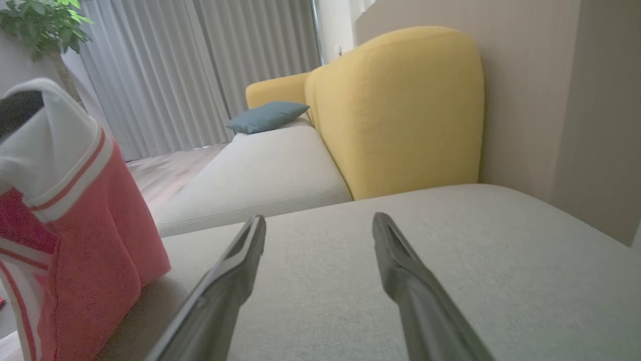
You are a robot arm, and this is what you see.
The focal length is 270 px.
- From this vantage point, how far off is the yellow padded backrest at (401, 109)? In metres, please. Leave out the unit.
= 0.59
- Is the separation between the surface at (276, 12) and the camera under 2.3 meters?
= No.
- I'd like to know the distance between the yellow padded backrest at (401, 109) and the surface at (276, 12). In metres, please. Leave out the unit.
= 3.52
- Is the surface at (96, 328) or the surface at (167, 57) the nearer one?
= surface at (96, 328)
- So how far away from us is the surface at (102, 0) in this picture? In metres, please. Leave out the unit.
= 3.17
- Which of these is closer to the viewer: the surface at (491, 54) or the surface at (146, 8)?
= surface at (491, 54)
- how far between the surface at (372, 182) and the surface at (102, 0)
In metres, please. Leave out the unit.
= 4.33
